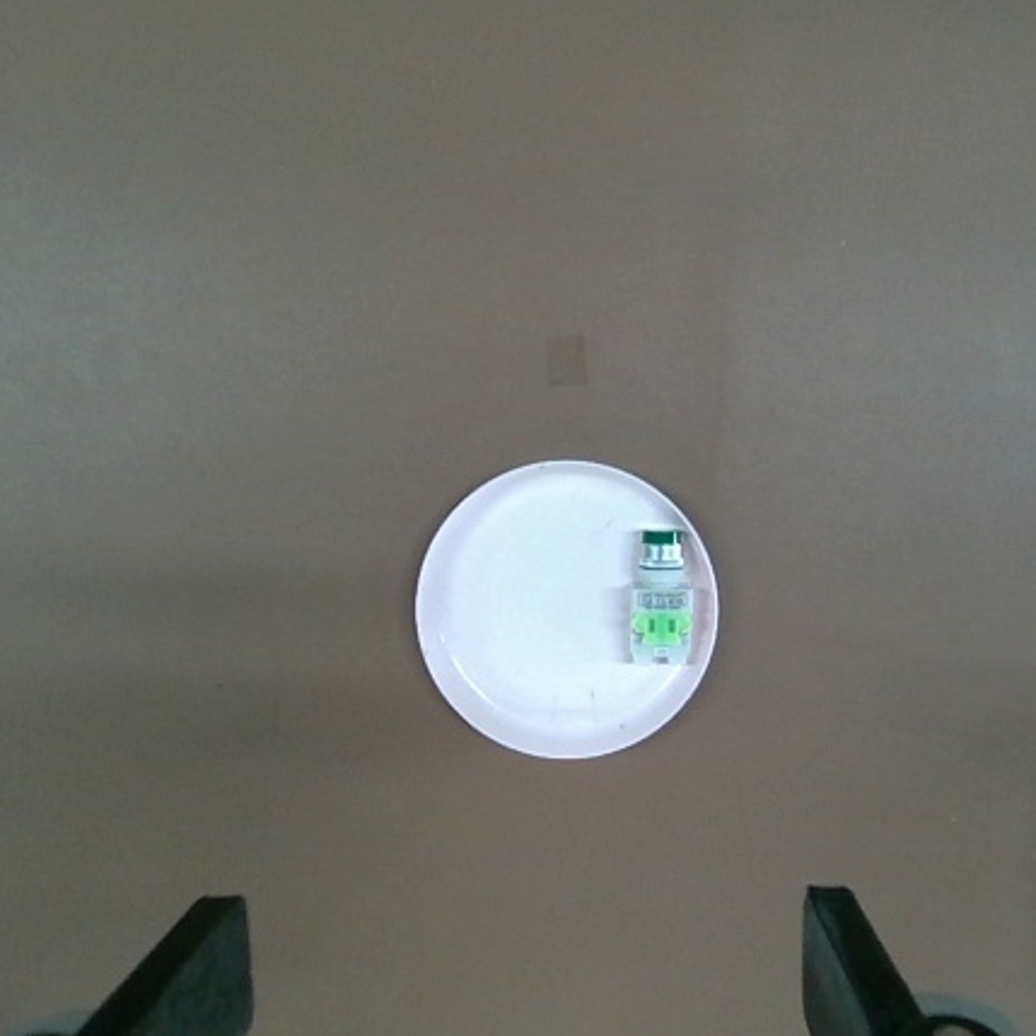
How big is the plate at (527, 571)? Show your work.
Real size ≈ 18.4 cm
Edge pixels: (416, 609), (716, 609)
Apparent size = 716 - 416 = 300 px
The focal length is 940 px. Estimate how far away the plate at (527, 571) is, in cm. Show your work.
Distance from the camera = focal length * real size / apparent size = 940 * 18.4 / 300 = 57.7 cm
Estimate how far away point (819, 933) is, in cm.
13.7
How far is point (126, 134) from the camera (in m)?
0.556
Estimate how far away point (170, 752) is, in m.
0.596
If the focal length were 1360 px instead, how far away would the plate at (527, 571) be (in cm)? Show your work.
Distance from the camera = focal length * real size / apparent size = 1360 * 18.4 / 300 = 83.4 cm
